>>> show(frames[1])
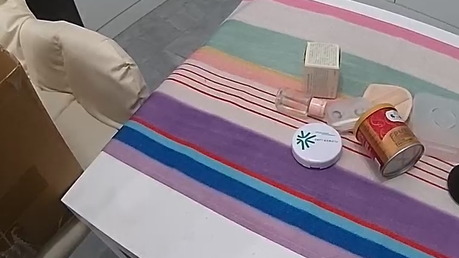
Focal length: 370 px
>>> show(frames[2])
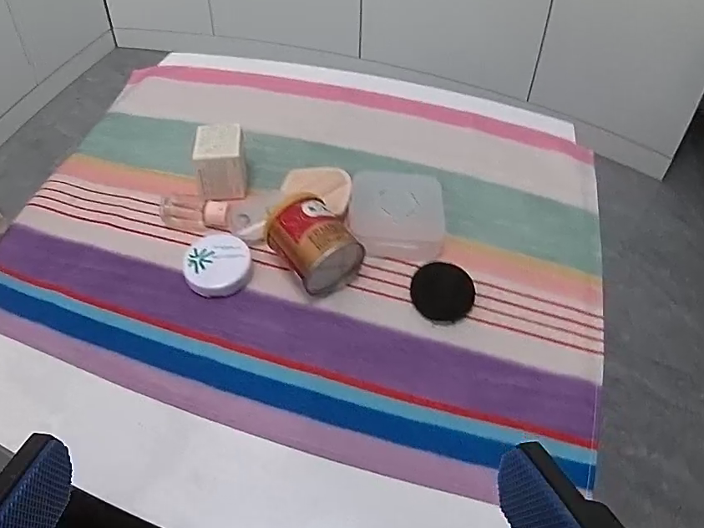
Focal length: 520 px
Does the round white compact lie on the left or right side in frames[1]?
right

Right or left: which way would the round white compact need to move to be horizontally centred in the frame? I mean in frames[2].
right

